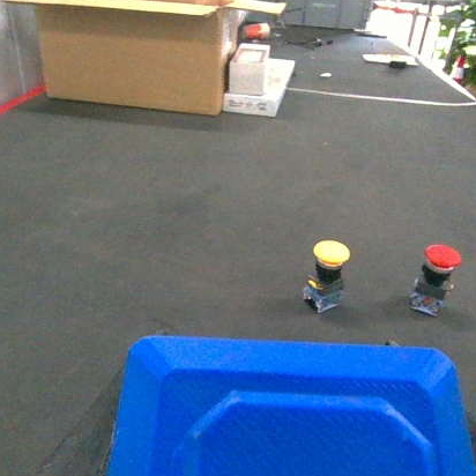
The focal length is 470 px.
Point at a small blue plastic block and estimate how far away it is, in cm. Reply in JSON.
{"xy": [237, 429], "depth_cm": 6.1}
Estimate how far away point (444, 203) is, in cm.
83.4
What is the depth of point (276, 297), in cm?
57.0
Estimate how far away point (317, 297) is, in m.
0.538
